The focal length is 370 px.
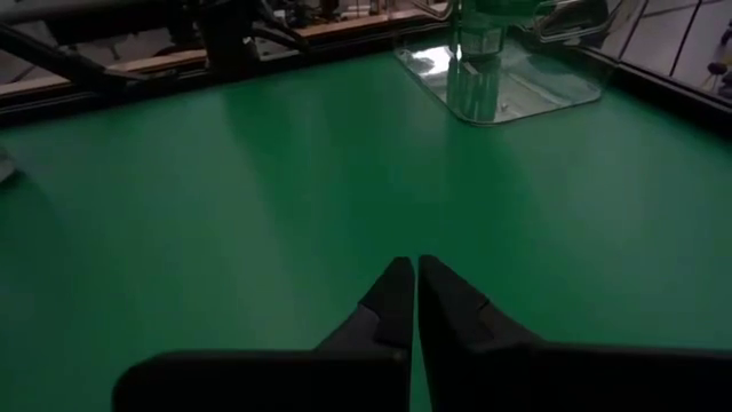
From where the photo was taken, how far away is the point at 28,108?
0.42m

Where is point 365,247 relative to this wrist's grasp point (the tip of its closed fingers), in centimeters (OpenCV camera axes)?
(-1.2, 0.6, 12.1)

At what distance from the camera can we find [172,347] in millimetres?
189

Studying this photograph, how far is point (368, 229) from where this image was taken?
24.1 centimetres

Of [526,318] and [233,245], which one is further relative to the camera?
[233,245]

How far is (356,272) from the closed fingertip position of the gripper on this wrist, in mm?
110

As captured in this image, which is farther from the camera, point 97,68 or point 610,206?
point 97,68

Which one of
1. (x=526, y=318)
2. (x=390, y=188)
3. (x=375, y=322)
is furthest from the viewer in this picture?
(x=390, y=188)

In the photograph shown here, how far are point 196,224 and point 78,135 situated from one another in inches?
9.35

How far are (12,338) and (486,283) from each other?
0.26m

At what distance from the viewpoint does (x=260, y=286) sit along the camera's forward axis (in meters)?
0.21

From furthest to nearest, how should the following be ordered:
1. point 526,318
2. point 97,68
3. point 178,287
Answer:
point 97,68, point 178,287, point 526,318

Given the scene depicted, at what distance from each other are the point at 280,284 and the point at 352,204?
77 millimetres

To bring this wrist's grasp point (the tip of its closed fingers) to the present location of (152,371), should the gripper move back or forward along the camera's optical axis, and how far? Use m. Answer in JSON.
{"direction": "back", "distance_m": 0.074}

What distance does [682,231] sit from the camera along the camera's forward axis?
8.58 inches

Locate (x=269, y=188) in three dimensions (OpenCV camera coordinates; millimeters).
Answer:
(-76, -15, 286)

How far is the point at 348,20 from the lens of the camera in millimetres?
541

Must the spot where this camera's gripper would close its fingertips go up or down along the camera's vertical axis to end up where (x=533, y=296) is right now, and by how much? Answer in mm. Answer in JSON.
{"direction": "down", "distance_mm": 28}

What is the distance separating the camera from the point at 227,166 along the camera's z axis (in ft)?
1.03

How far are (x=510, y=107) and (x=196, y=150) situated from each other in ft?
0.96

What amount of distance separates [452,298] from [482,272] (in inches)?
5.56

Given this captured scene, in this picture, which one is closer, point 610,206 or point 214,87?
point 610,206

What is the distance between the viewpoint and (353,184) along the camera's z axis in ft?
0.92

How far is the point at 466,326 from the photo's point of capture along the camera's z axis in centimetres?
6.4

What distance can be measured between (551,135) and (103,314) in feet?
1.12

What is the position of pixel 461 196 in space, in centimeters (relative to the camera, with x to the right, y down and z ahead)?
(6.5, -0.8, 25.8)

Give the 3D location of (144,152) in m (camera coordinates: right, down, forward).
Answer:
(-0.210, -0.052, 0.345)
